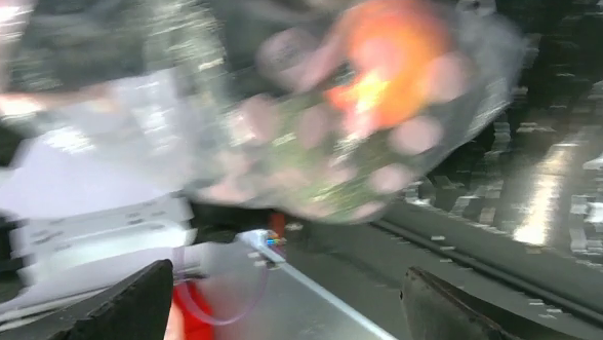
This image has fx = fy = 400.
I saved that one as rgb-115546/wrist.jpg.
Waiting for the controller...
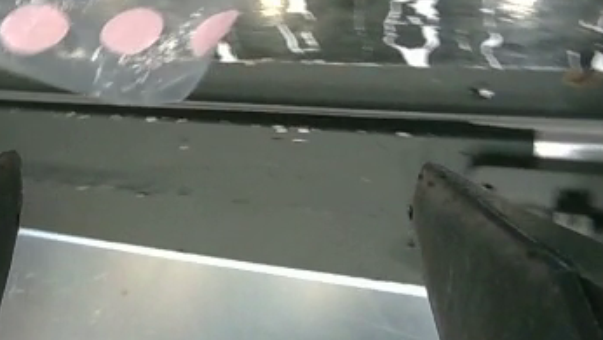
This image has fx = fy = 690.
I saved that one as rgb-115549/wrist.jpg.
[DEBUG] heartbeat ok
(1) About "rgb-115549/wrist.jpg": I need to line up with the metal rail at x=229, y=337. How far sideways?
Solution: Right 11 millimetres.
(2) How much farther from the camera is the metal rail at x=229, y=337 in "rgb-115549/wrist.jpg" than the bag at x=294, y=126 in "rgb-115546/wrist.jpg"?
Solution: 313 millimetres.
